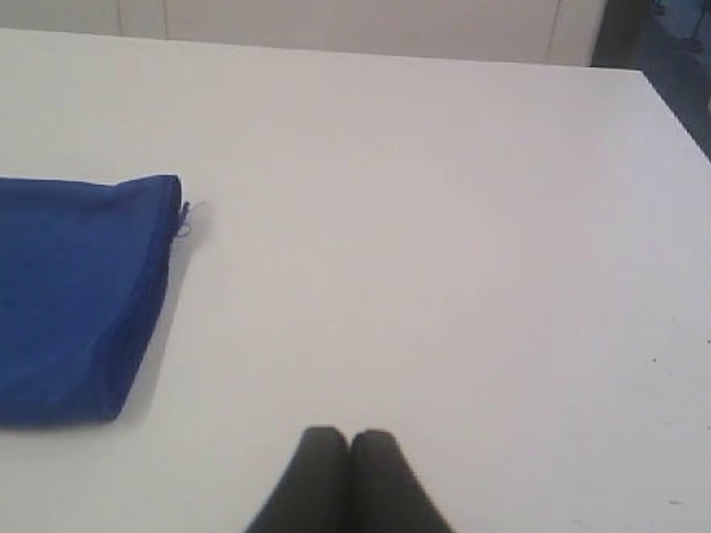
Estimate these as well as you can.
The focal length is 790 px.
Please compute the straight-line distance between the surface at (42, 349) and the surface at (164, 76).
Close to 0.355 m.
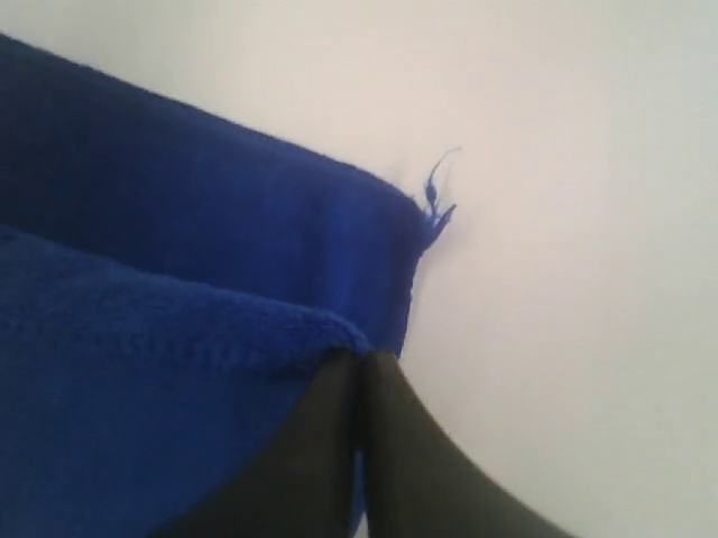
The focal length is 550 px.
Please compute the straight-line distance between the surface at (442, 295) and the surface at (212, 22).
Close to 0.171 m.
